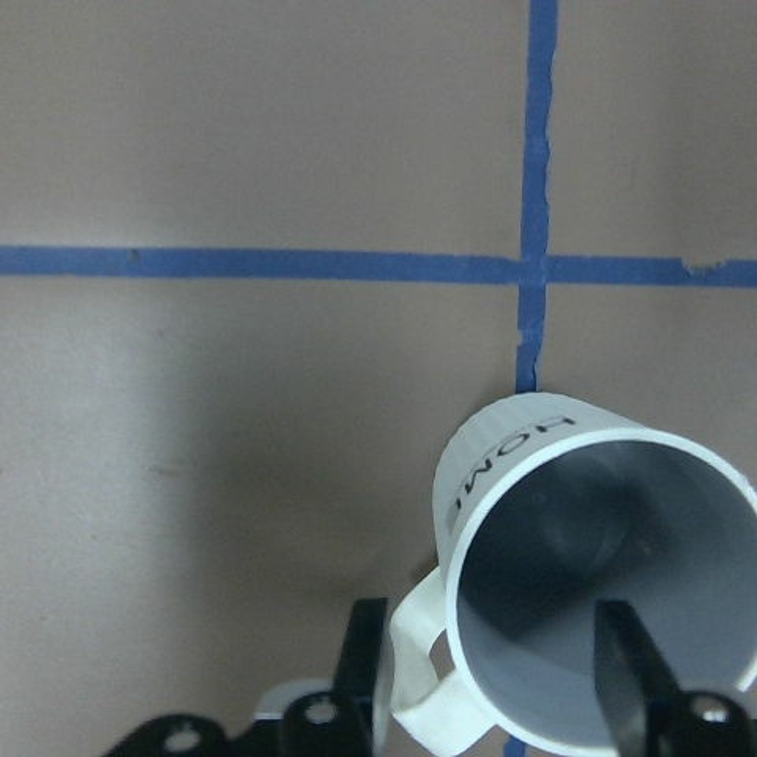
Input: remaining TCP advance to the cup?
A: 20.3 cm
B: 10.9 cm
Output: B
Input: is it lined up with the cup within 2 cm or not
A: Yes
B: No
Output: B
